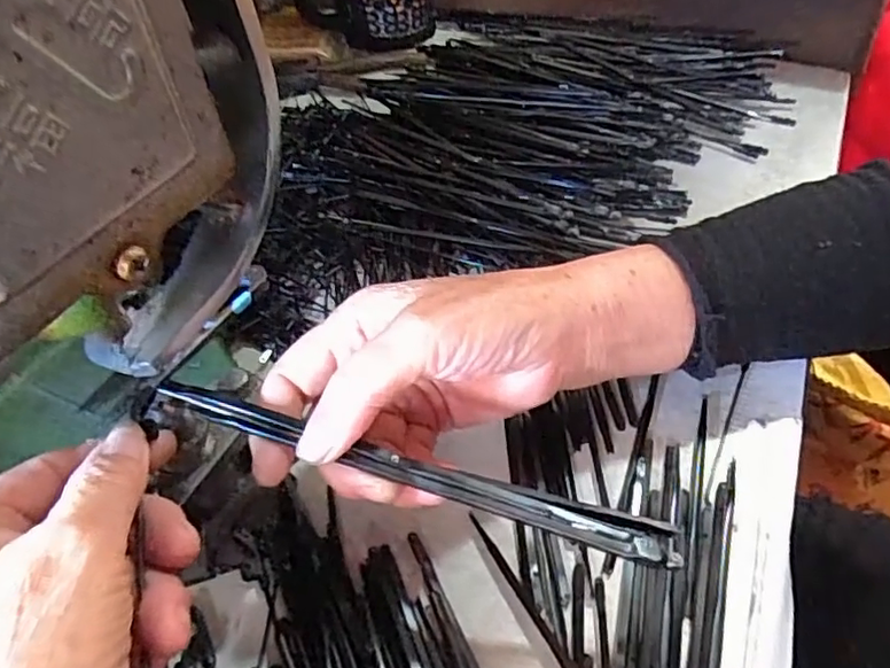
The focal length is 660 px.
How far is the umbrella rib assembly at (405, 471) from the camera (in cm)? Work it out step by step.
Edge pixels: (156, 394), (678, 547)
Real size ≈ 18.5 cm
Apparent size = √((678 − 156)² + (547 − 394)²) = 544 px
Depth = focal length × real size / apparent size = 660 × 18.5 / 544 = 22.4 cm
